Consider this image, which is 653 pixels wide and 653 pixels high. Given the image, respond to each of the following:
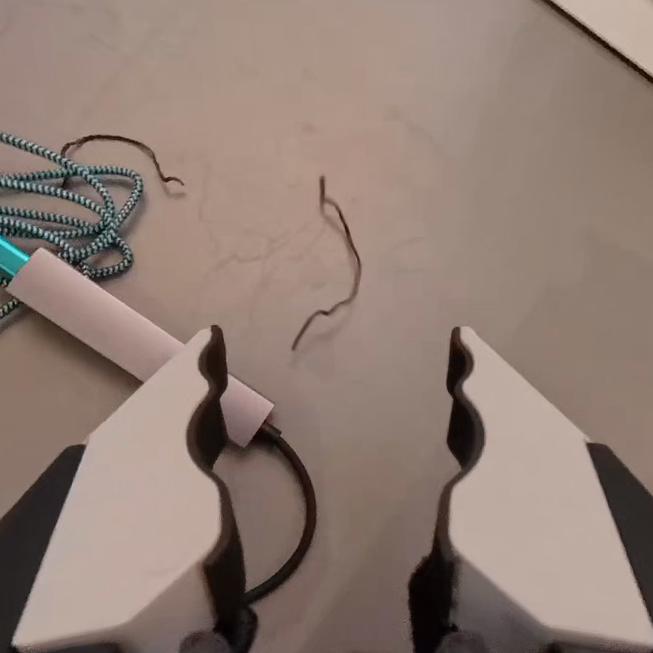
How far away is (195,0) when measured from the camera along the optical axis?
0.262 meters

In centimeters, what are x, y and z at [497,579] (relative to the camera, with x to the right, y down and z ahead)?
(2.3, 3.4, 6.3)

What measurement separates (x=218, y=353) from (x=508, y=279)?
158 millimetres

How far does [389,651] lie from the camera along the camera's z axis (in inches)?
6.79

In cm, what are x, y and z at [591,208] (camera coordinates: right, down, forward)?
(12.9, -5.5, 24.5)

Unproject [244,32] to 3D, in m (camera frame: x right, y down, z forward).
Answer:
(-0.039, -0.139, 0.259)

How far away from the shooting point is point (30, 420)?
19.0 cm

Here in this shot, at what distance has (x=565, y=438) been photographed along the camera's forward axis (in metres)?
0.089

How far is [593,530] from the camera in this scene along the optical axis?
70 mm

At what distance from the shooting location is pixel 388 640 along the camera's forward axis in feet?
0.570

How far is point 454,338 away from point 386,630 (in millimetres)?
120

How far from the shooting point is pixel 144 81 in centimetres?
24.4

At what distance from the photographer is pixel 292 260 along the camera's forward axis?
0.728 feet

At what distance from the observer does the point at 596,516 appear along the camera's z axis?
7.3cm
